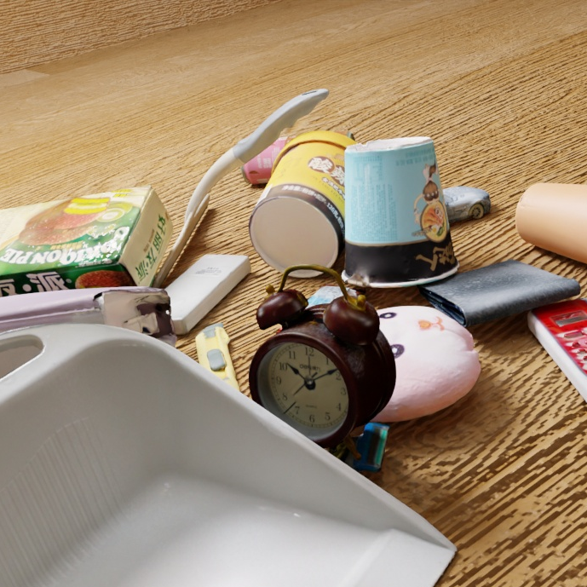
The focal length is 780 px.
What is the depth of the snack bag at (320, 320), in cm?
67.4
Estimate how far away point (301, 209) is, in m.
0.726
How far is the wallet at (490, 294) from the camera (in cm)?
65.2
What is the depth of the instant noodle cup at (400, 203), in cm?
70.5
